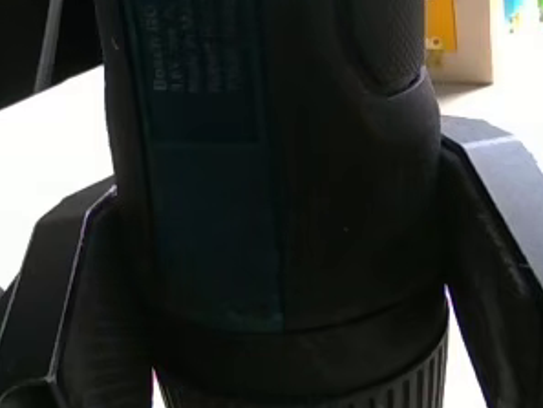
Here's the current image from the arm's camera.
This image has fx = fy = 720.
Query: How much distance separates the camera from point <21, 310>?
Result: roughly 68 millimetres
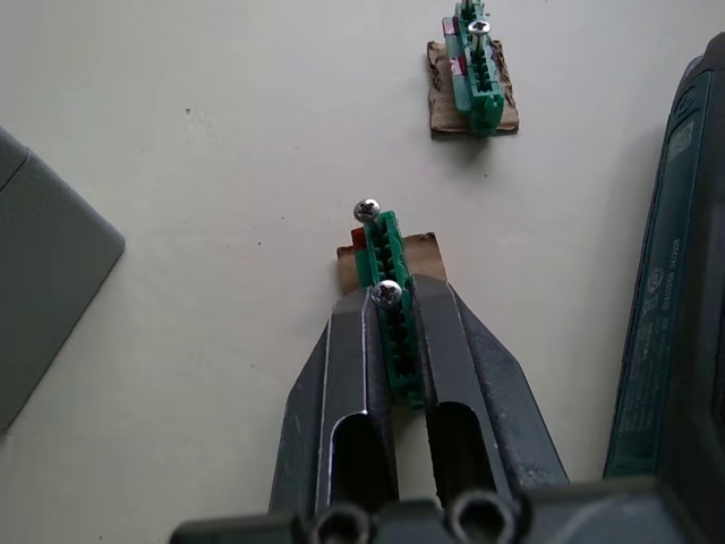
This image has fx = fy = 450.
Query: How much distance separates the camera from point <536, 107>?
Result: roughly 148 millimetres
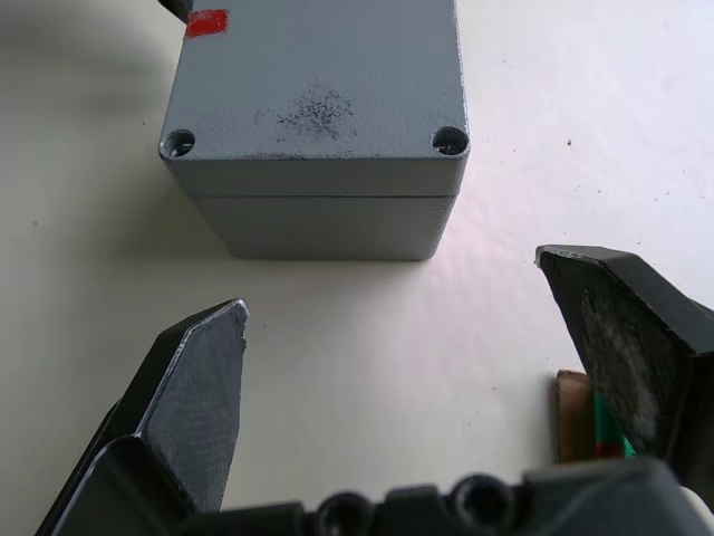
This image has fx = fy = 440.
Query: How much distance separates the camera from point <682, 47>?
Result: roughly 194 millimetres
